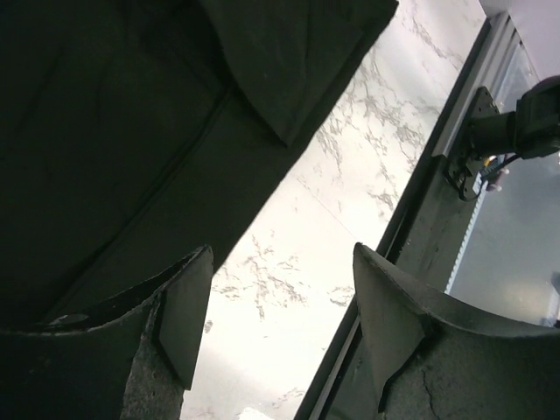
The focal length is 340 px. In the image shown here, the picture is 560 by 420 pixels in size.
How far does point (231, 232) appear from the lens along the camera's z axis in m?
0.31

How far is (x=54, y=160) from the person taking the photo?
23.1 cm

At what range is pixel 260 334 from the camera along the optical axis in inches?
12.96

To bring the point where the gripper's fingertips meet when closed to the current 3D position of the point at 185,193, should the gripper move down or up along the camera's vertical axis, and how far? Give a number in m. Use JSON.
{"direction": "up", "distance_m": 0.033}

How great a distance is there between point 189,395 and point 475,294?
0.47m

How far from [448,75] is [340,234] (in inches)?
13.25

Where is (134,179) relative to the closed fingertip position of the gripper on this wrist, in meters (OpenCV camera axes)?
(-0.113, -0.043, 0.111)

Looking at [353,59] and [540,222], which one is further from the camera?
[540,222]

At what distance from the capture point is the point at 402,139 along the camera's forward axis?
462 mm

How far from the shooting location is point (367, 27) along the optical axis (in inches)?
16.27

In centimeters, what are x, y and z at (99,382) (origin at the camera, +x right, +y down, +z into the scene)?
(-3.3, 3.1, 6.1)

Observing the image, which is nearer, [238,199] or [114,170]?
[114,170]

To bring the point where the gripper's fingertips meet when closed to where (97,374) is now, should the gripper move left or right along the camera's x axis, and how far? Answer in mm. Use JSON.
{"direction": "left", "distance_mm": 31}

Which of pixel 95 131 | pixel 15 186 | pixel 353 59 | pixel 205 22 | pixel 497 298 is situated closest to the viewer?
pixel 15 186

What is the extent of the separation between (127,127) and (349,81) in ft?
0.82

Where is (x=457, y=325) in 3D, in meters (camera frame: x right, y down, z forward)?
(0.034, 0.023, 0.067)

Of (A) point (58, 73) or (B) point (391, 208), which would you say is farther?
(B) point (391, 208)

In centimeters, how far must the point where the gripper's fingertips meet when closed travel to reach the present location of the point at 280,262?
19.8

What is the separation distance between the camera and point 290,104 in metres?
0.34

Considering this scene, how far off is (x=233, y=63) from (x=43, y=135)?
157mm

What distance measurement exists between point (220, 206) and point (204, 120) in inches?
2.93

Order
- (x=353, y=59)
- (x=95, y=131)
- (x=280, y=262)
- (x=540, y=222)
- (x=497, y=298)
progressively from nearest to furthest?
(x=95, y=131), (x=280, y=262), (x=353, y=59), (x=497, y=298), (x=540, y=222)

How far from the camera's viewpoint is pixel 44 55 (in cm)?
22.7

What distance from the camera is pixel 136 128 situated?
262 millimetres

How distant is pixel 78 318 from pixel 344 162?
0.35 metres

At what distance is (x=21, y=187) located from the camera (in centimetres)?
22.0

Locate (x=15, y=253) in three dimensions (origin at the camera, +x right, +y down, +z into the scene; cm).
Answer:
(-17.2, 2.7, 21.6)
